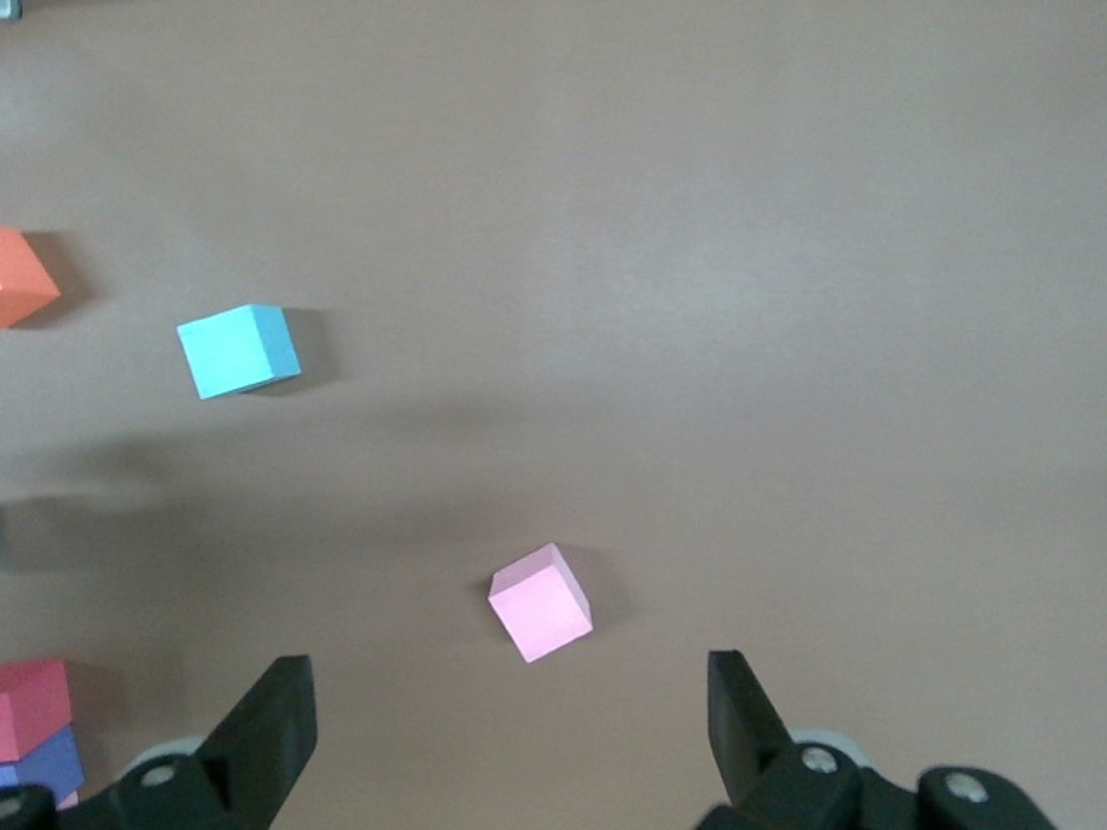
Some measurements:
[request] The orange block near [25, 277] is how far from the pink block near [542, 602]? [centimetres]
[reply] Best guess: 48.5 cm.
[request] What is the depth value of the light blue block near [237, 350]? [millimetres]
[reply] It's roughly 508 mm from the lens.
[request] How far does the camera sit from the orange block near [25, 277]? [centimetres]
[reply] The depth is 52.8 cm.
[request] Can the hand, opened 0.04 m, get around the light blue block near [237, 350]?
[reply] no
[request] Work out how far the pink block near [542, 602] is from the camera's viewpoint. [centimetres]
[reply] That's 51.8 cm.
